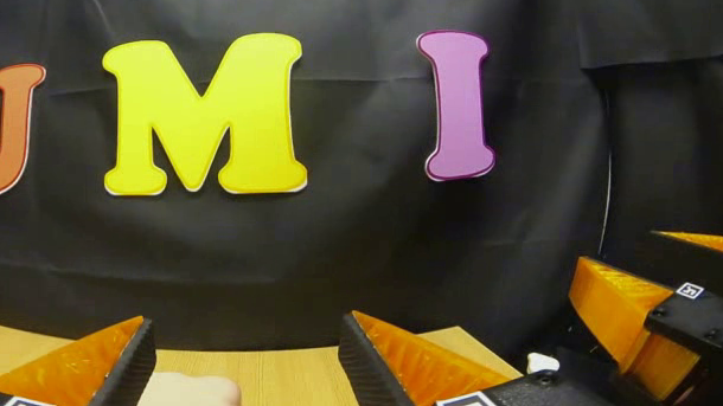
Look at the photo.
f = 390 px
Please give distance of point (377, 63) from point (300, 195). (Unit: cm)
28.5
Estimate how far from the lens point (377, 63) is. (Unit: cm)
59.8
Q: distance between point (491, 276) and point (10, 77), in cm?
101.9
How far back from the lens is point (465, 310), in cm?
72.6
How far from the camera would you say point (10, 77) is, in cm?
40.5
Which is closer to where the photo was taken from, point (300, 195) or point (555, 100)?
point (300, 195)
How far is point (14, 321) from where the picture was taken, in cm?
46.1
